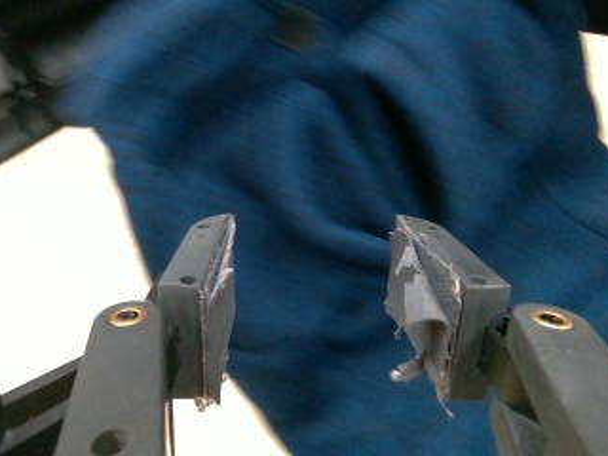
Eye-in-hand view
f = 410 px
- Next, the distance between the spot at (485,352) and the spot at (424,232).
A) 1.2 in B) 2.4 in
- A)
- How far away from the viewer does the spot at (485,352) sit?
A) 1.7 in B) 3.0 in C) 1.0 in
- B)
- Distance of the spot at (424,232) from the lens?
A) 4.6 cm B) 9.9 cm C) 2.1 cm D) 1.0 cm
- B)
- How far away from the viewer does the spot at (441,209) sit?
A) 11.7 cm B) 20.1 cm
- B)
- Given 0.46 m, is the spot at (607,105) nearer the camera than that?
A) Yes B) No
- A)
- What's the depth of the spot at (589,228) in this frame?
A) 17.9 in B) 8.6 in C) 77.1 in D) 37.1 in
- B)
